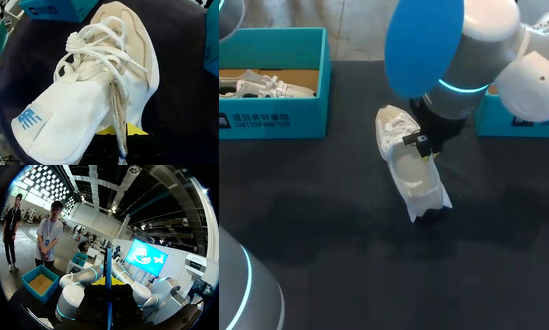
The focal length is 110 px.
(1) How far does the surface at x=168, y=122 lie from the point of view of this shot in cm?
Solution: Approx. 22.8 centimetres.
(2) The surface at x=152, y=10 and the surface at x=42, y=32: which one is nearer to the camera?
Solution: The surface at x=152, y=10.
(3) The surface at x=180, y=88 closer than 10 centimetres to the lens?
Solution: Nope.
(4) Is the separation between the surface at x=187, y=120 and the camera under 40 centimetres?
Solution: Yep.
(5) I'd like the distance from the camera to the surface at x=61, y=5. Measure in cm.
Solution: Approx. 25.5 centimetres.
(6) What is the depth value of the surface at x=53, y=2 in cm?
Solution: Approx. 24.4 centimetres.
(7) Determine the distance from the surface at x=42, y=32 to the surface at x=180, y=88. Measure in cm.
Solution: Approx. 52.4 centimetres.
(8) Estimate, in the real 3D scene, the distance from the surface at x=152, y=10 to the surface at x=168, y=122. Measure in cm.
Solution: Approx. 35.5 centimetres.
